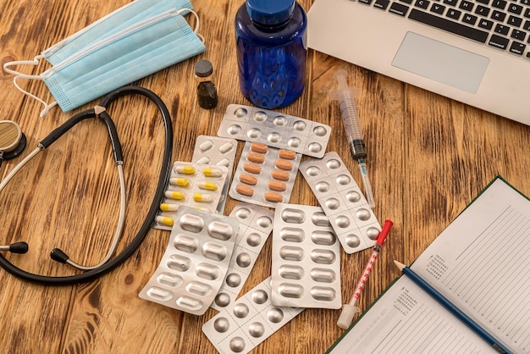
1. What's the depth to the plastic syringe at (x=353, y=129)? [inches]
about 29.1 in
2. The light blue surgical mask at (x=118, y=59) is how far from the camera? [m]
about 0.783 m
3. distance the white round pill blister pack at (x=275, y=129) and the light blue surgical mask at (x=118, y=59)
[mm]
about 170 mm
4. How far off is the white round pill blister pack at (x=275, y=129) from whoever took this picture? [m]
about 0.749 m
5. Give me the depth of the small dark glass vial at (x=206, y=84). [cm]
about 74.4 cm
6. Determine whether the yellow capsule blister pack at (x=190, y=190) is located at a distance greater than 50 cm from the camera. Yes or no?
yes
